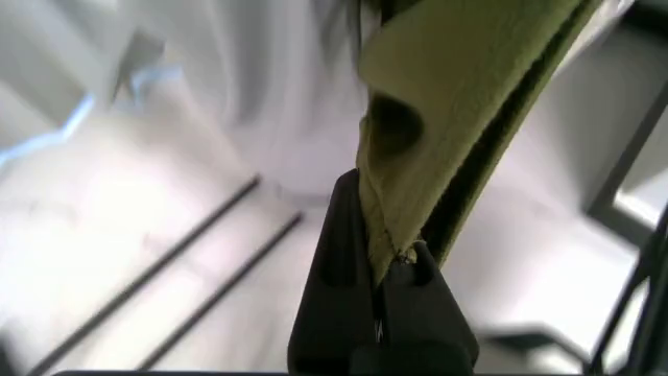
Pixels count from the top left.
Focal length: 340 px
[INFO] deeper of the spot at x=116, y=197 and the spot at x=618, y=27: The spot at x=618, y=27
[INFO] deeper of the spot at x=544, y=234 and the spot at x=597, y=49: The spot at x=597, y=49
[INFO] deeper of the spot at x=595, y=75 and the spot at x=154, y=357: The spot at x=595, y=75
